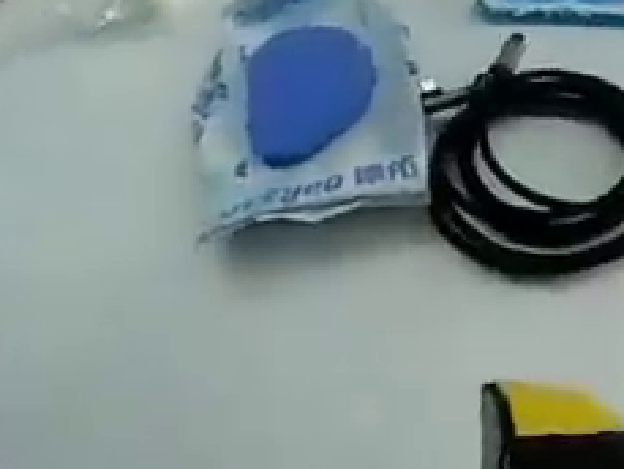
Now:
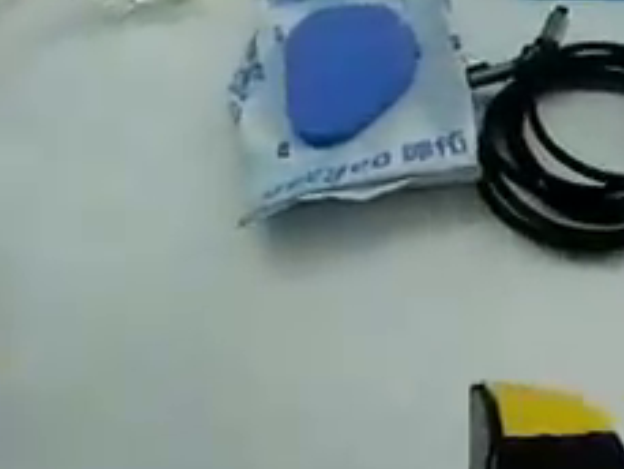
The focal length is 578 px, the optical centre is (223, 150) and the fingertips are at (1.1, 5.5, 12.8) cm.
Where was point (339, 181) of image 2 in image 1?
[293, 202]
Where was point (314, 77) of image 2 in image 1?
[275, 98]
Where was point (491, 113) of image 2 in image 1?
[443, 139]
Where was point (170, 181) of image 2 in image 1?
[134, 197]
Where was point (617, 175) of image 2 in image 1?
[563, 202]
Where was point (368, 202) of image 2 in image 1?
[320, 224]
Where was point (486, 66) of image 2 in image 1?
[440, 92]
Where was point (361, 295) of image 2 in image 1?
[314, 314]
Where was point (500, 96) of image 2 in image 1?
[452, 122]
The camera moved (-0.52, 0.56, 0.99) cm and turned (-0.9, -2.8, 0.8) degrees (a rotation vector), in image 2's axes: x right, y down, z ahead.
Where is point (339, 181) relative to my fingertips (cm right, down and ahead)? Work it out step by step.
Match in image 1: (293, 202)
Lens distortion: small
Without the rotation = (293, 202) rotated by (0.9, 2.8, -0.8) degrees = (322, 192)
Shift in x = 322 − 339 = -17 px
Pixels from centre = 322 − 223 = 99 px
Depth = (focal length × move right − pixels from centre × move ahead) ÷ shift = (578 × (-0.52) − 99 × 0.99) ÷ (-17) = (-300.56 − 98.01) ÷ (-17) = -398.57 ÷ (-17) = 23.4 cm
Right of the camera = (x − centre x) × depth ÷ focal length = (339 − 223) × 23.4 ÷ 578 = 4.7 cm
Down from the camera = (y − centre y) × depth ÷ focal length = (181 − 150) × 23.4 ÷ 578 = 1.3 cm
Offset = (right, down, depth) − fingertips = (4.7, 1.3, 23.4) − (1.1, 5.5, 12.8) = (3.6, -4.2, 10.6) cm
Would closing now pinch that exact spot? no
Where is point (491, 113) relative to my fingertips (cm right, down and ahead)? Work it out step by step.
Match in image 1: (443, 139)
Lens distortion: too large to triangulate
Depth by eye ≈ 22.6 cm
Right of the camera ≈ 11.4 cm
Down from the camera ≈ -1.6 cm
Offset = (right, down, depth) − fingertips = (11.4, -1.6, 22.6) − (1.1, 5.5, 12.8) = (10.3, -7.1, 9.8) cm
Would closing now pinch that exact spot? no
